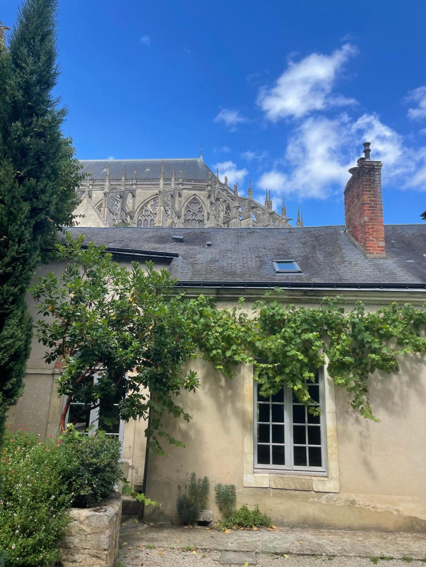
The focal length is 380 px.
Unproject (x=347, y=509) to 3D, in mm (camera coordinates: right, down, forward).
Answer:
(1842, 3100, 5238)

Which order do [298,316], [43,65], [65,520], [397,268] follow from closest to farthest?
[65,520] → [43,65] → [298,316] → [397,268]

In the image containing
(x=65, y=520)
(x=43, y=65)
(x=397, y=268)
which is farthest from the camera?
(x=397, y=268)

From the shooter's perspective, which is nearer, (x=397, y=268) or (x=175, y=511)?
(x=175, y=511)

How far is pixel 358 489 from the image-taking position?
529 centimetres

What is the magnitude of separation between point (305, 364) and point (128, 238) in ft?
17.9

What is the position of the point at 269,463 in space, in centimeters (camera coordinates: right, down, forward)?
(82, 262, 556)

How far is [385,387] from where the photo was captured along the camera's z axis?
5590 mm

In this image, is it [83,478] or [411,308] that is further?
[411,308]

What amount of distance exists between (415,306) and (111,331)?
455 centimetres

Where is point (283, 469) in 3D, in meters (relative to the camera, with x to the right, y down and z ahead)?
(1.00, 2.65, 5.47)

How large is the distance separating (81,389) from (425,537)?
4.83 metres

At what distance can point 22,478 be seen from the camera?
3467 millimetres

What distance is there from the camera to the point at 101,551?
3.41m

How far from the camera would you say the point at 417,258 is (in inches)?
287

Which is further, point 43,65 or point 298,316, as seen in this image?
point 298,316

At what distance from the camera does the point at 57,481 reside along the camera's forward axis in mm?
3570

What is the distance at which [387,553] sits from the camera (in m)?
4.38

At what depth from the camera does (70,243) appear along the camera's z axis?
5.11m

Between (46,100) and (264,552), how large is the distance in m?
5.92

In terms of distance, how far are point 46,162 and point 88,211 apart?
1799 cm

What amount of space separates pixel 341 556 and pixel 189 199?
34022mm

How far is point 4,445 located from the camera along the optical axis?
392 centimetres
